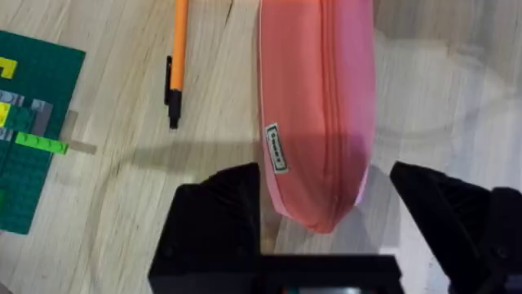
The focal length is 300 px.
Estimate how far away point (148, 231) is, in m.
0.250
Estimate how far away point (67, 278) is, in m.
0.243
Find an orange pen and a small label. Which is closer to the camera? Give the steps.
Orange pen: at (176, 60), depth ≈ 25.9 cm
Small label: at (272, 133), depth ≈ 21.9 cm
Depths: 21.9 < 25.9
Closer to the camera: small label
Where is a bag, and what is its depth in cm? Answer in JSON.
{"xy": [316, 32], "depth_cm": 19.0}
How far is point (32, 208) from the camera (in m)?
0.245
